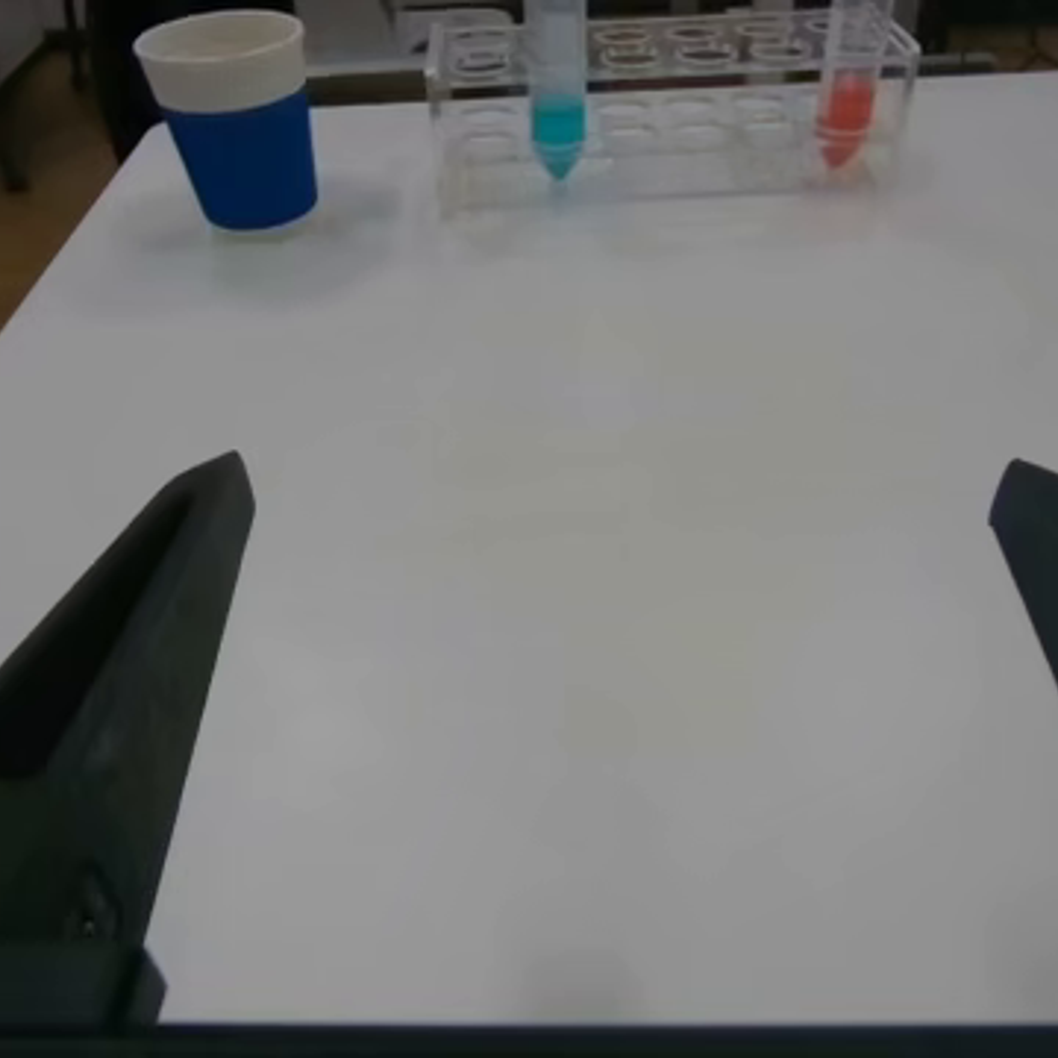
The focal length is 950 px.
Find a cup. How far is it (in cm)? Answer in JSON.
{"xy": [221, 60], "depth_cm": 41.3}
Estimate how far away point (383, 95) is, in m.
1.99
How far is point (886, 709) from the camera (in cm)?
26.8
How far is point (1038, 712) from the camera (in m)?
0.27
